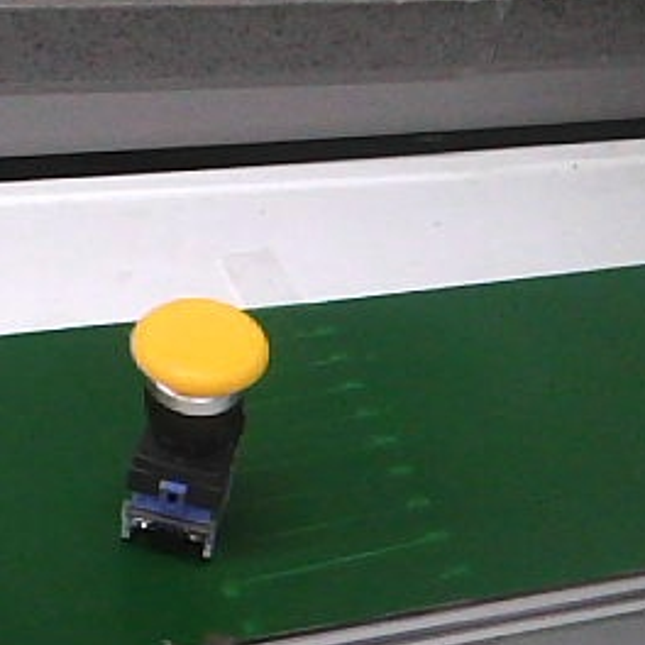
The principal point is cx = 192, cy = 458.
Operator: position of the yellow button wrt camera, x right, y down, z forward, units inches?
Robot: (0.1, -1.2, 12.6)
